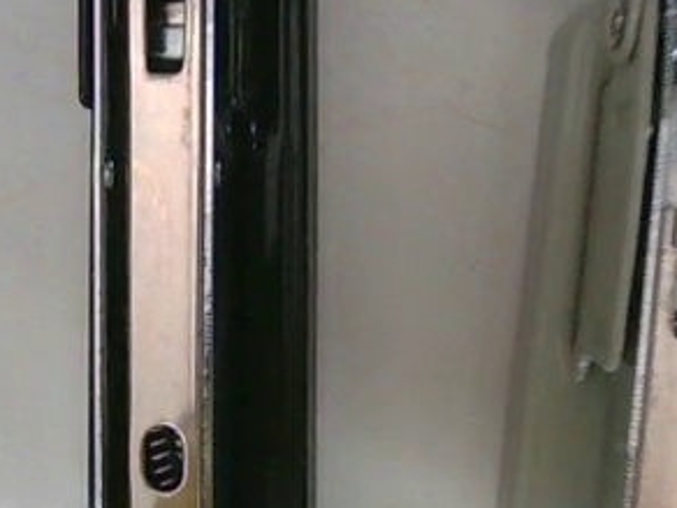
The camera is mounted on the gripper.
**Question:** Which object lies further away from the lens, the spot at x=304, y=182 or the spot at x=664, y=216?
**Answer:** the spot at x=304, y=182

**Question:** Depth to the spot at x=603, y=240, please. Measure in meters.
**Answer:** 0.120 m

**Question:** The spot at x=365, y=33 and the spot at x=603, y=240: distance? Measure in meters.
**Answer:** 0.048 m

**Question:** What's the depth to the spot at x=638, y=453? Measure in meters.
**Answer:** 0.111 m

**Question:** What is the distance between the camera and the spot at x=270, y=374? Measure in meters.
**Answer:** 0.136 m

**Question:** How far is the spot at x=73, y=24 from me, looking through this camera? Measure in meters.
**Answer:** 0.144 m

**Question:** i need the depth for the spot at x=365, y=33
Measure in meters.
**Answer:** 0.140 m

